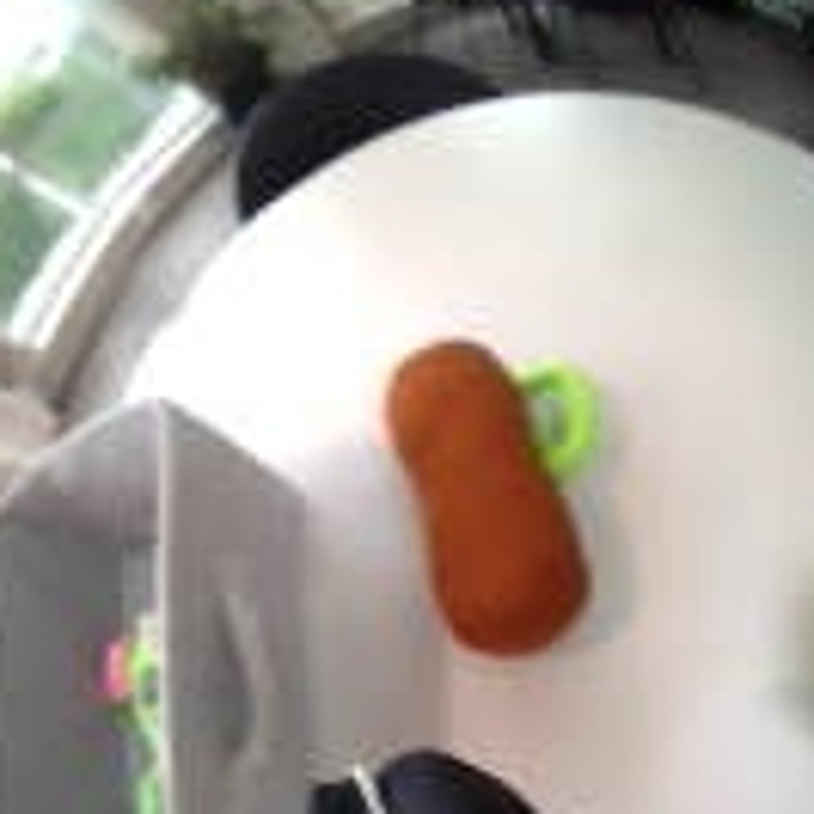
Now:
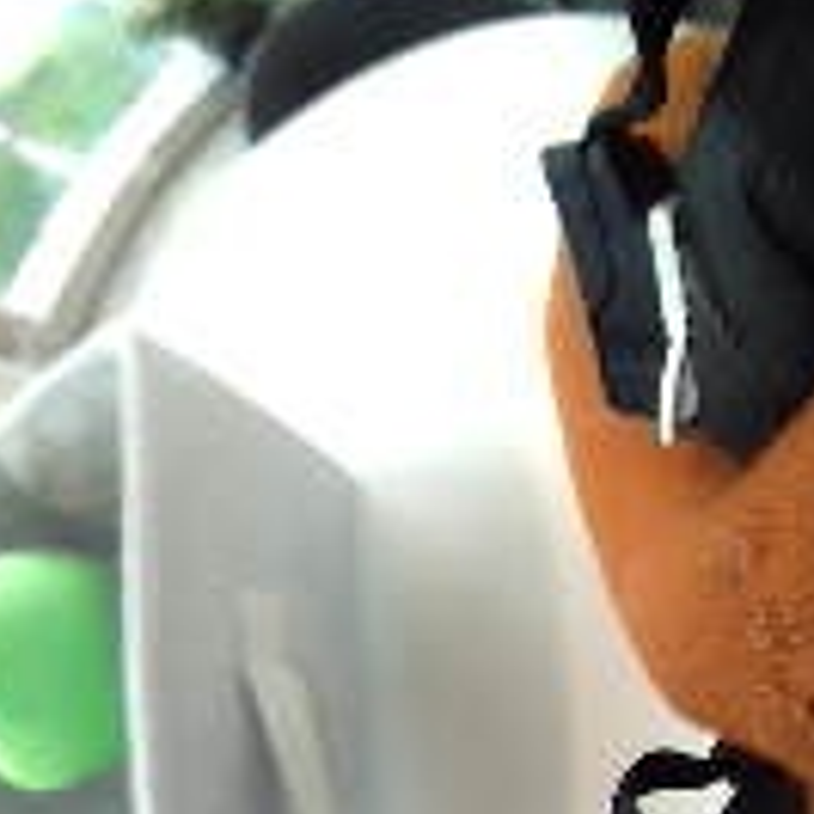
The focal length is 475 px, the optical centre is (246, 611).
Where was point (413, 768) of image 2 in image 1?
[340, 690]
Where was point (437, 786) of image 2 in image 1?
[357, 701]
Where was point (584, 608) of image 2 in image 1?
hidden
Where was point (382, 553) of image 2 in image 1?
[319, 543]
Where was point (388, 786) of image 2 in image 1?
[323, 705]
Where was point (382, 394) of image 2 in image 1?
[322, 434]
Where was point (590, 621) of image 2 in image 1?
hidden
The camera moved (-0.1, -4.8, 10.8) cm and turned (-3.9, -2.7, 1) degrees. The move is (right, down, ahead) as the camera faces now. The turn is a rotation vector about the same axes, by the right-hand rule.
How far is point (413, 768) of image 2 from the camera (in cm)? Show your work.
Same point in image 1: (340, 690)
Lens distortion: too large to triangulate
Depth by eye ~ 22.7 cm
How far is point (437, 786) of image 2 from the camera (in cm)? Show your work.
Same point in image 1: (357, 701)
Lens distortion: too large to triangulate
Depth by eye ~ 21.8 cm
